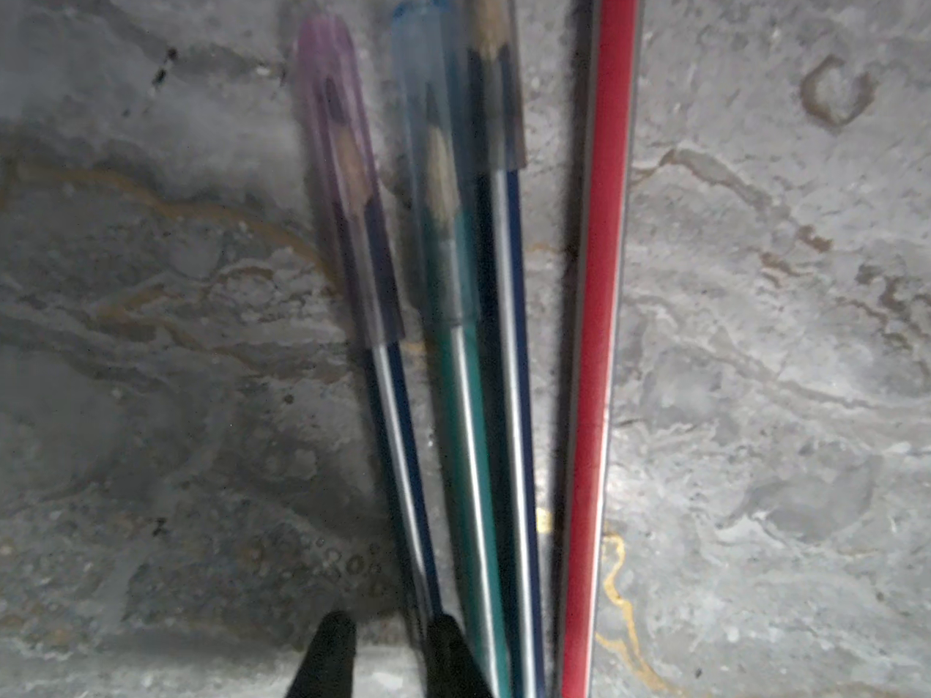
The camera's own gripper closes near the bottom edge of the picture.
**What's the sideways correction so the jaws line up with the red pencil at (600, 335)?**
right 39 mm

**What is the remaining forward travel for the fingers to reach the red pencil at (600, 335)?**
roughly 22 mm

